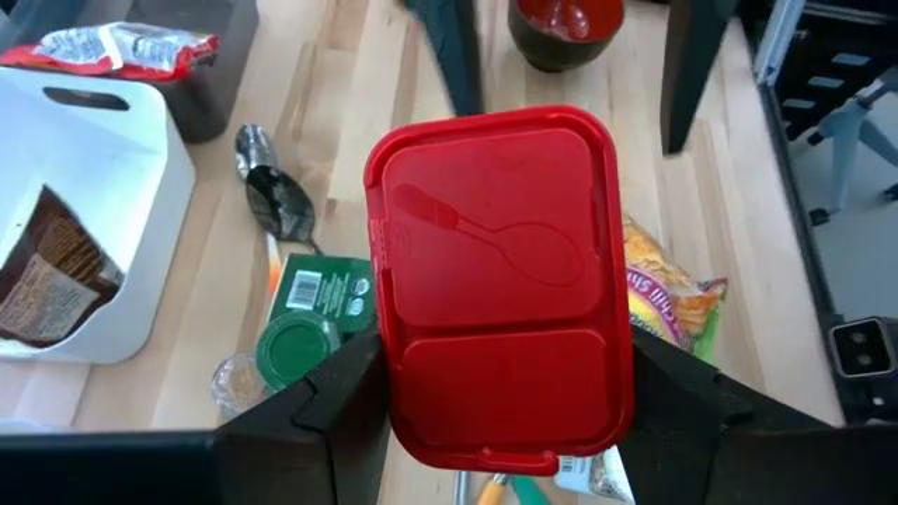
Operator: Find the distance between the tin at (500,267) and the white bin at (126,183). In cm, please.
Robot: Looks like 41 centimeters.
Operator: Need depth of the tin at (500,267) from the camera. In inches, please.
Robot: Approximately 3 inches.
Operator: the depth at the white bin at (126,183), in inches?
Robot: 15 inches.
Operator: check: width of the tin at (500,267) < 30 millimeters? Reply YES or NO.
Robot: NO
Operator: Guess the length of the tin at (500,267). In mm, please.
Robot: My estimate is 66 millimeters.
